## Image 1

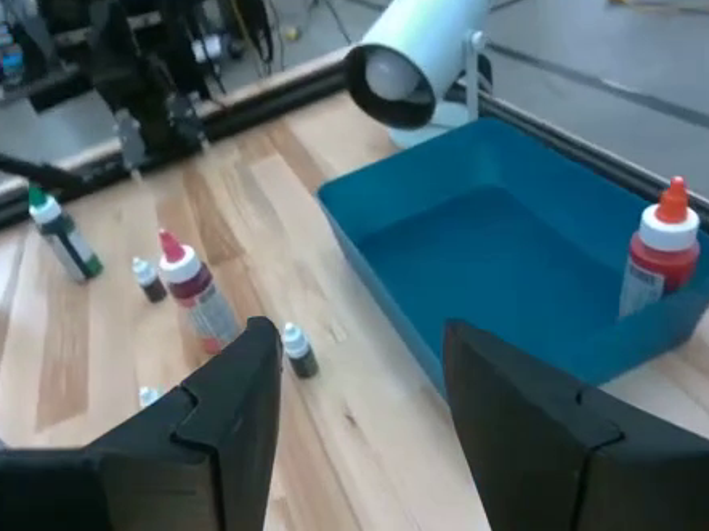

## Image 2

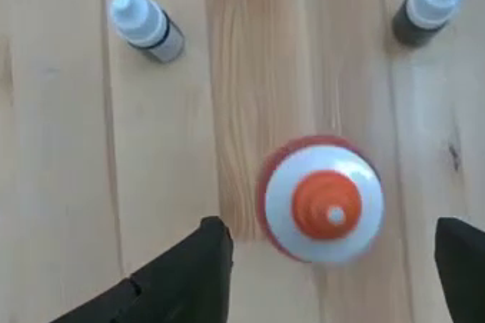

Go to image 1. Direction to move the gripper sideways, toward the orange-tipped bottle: right.
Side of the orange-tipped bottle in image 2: right.
